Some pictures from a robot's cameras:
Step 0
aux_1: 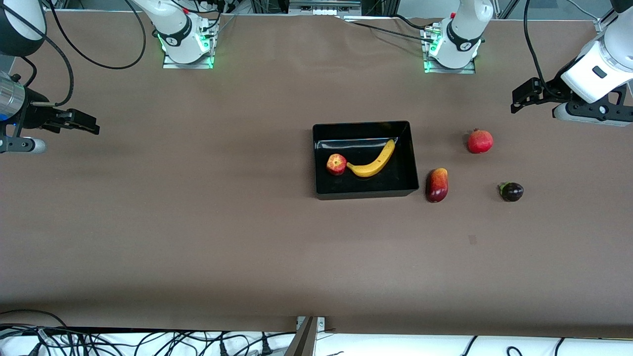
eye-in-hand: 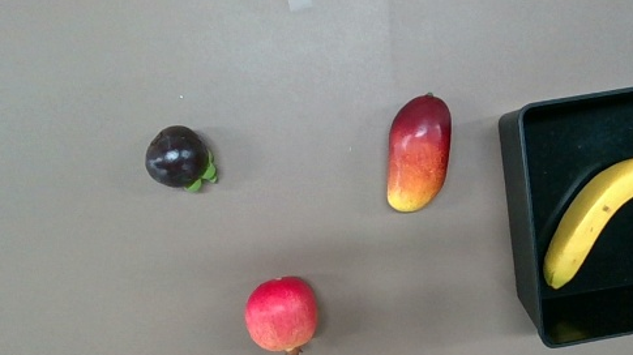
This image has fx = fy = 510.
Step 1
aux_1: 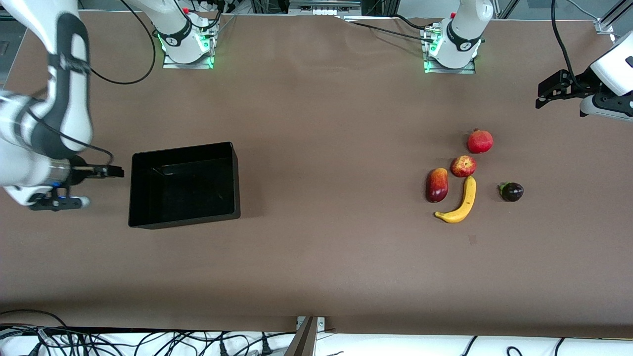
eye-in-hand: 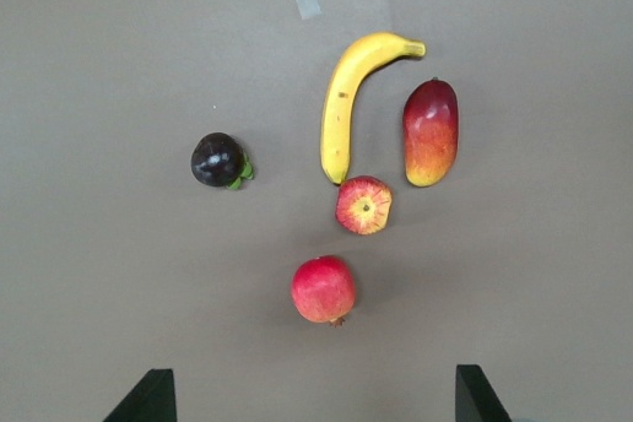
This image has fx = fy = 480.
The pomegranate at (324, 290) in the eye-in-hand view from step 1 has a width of eight centimetres.
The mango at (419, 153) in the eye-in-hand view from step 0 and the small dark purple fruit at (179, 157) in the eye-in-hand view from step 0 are twenty-four centimetres apart.
